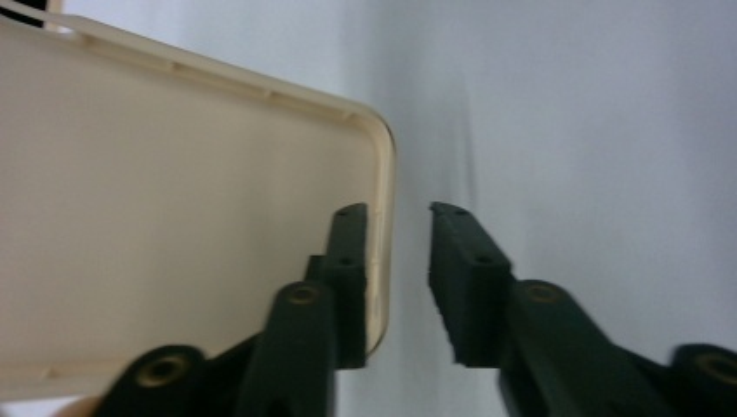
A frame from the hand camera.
What is the depth value of the surface at (456, 115) in cm? A rough figure will do. Just the number.
17

Estimate how far from the lens the surface at (313, 82) is. (in cm) A rough figure will do. Just the number.
21

Distance of the surface at (303, 225) from the lens in cm? A rough figure will do. Just the number.
14

Need the closer of the surface at (299, 336) and the surface at (586, 59) to the camera.
surface at (299, 336)

What's the camera depth reading for the surface at (80, 284) in cm? A rough figure will do. Just the number.
10

need distance the surface at (464, 278) to the surface at (586, 59)
(in cm) A rough figure will do. Just the number.
12

Give the depth of the surface at (464, 278) relative to the camera. (in cm) A rough figure will do. Just the number.
8

